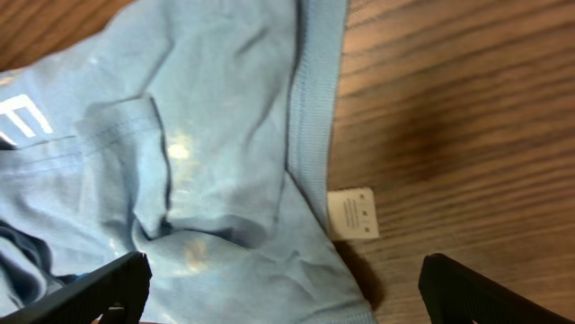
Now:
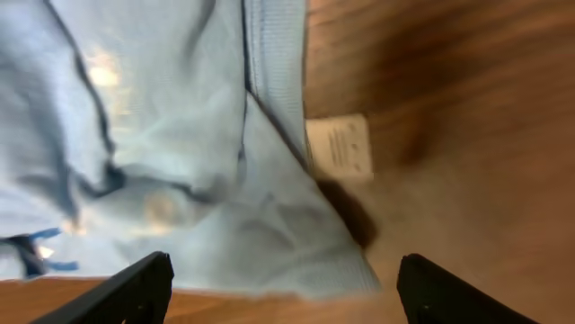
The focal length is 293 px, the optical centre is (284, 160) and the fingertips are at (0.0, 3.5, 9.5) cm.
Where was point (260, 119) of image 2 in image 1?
[293, 191]
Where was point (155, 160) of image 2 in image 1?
[205, 216]
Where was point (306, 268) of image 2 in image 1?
[323, 323]
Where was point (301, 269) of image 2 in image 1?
[319, 323]
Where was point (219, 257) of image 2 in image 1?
[248, 306]
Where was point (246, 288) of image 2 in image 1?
out of view
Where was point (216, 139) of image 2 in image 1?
[257, 202]
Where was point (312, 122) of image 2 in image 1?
[331, 193]
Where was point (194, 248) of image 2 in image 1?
[225, 296]
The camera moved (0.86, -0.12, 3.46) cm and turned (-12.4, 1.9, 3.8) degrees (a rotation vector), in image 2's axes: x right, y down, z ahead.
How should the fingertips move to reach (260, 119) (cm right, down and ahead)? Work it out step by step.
Same point in image 1: (293, 191)
Lens distortion: small
Corrected for the turn = (293, 191) rotated by (12.4, -1.9, -3.8) degrees = (283, 127)
Shift in x = 283 - 260 = 23 px
Pixels from centre = 283 - 284 = -1 px
Depth = (focal length · move right - pixels from centre · move ahead) / shift = (293 · 0.86 - (-1) · 3.46) / 23 = (251.98 - (-3.46)) / 23 = 255.44 / 23 = 11.1 cm
Right of the camera = (x - centre x) · depth / focal length = (260 - 284) · 11.1 / 293 = -0.9 cm
Down from the camera = (y - centre y) · depth / focal length = (119 - 160) · 11.1 / 293 = -1.6 cm
From the fingertips = (right, down, depth) - fingertips = (-0.9, -1.6, 11.1) - (0.0, 3.5, 9.5) = (-0.9, -5.1, 1.6) cm
Is that point where the fingertips would close? no
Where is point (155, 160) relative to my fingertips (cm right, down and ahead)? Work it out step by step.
Same point in image 1: (205, 216)
Lens distortion: small
Corrected for the turn = (205, 216) rotated by (12.4, -1.9, -3.8) degrees = (198, 158)
Shift in x = 198 - 155 = 43 px
Pixels from centre = 198 - 284 = -86 px
Depth = (focal length · move right - pixels from centre · move ahead) / shift = (293 · 0.86 - (-86) · 3.46) / 43 = (251.98 - (-297.56)) / 43 = 549.54 / 43 = 12.8 cm
Right of the camera = (x - centre x) · depth / focal length = (155 - 284) · 12.8 / 293 = -5.6 cm
Down from the camera = (y - centre y) · depth / focal length = (160 - 160) · 12.8 / 293 = 0.0 cm
From the fingertips = (right, down, depth) - fingertips = (-5.6, 0.0, 12.8) - (0.0, 3.5, 9.5) = (-5.6, -3.5, 3.3) cm
Is that point where the fingertips would close? no
